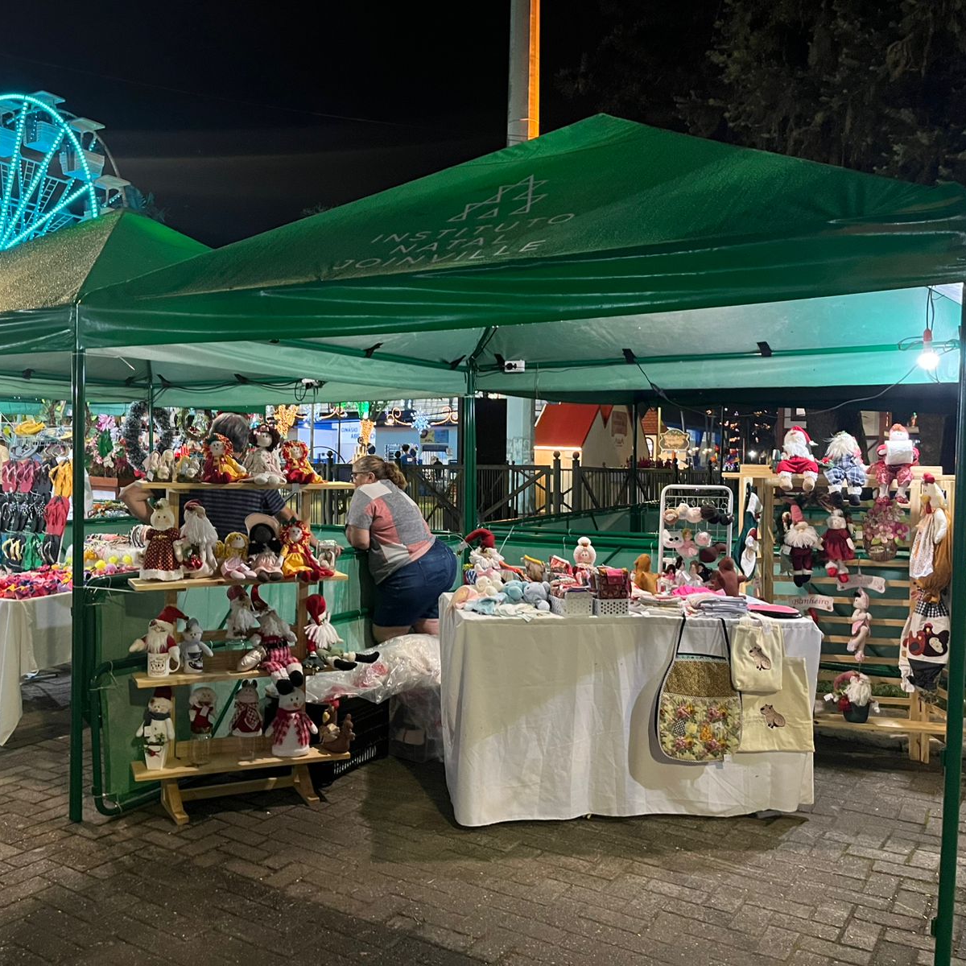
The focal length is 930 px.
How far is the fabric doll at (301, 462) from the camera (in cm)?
464.5
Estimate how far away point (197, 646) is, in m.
4.320
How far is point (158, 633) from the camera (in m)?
4.258
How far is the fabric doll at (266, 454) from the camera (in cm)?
444.1
